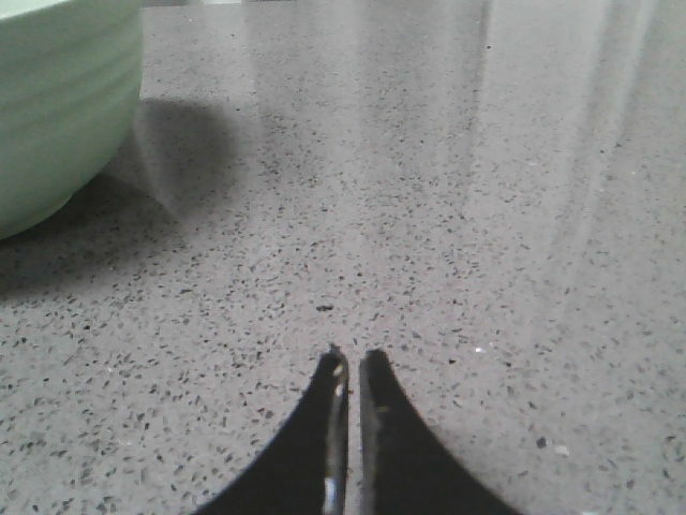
Is it the spot at pixel (304, 227) or the bowl at (54, 107) that's farther from the camera? the spot at pixel (304, 227)
From the viewpoint of this shot, is the spot at pixel (592, 262) under 9.2 centimeters away? Answer yes or no. no
Of the two, the spot at pixel (138, 27) and the spot at pixel (664, 141), which is closest to the camera? the spot at pixel (138, 27)
